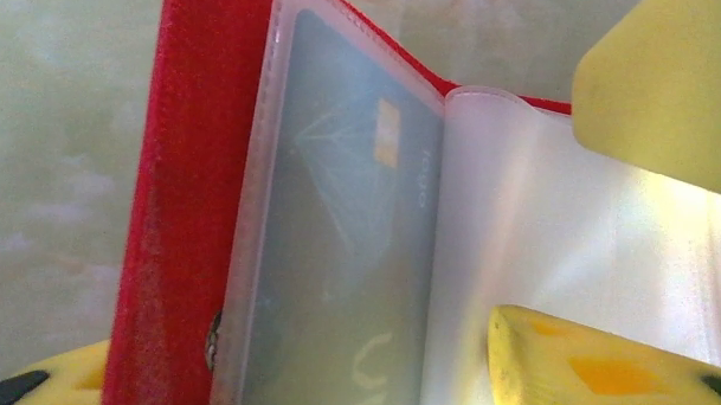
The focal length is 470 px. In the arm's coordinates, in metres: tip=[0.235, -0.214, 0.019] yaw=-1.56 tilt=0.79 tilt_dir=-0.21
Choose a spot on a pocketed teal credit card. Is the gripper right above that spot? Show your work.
Pocketed teal credit card: at (335, 359)
Spot straight below the gripper: (371, 300)
Offset right in the picture ≈ -0.010 m
Offset up in the picture ≈ -0.008 m
Picture right, in the arm's axes = (cos(yaw), sin(yaw)) = (cos(-1.56), sin(-1.56)) = (0.011, -1.000)
Picture up, in the arm's axes = (-sin(yaw), cos(yaw)) = (1.000, 0.011)
Move = offset right × picture right + offset up × picture up = -0.010 × (0.011, -1.000) + (-0.008) × (1.000, 0.011) = (-0.008, 0.010) m
New position = tip + move = (0.235, -0.214) + (-0.008, 0.010) = (0.227, -0.204) m
Distance to move = √((-0.008)² + 0.010²) = 0.013 m
Lined up (within 0.02 m)? 0.013 < 0.02, so yes
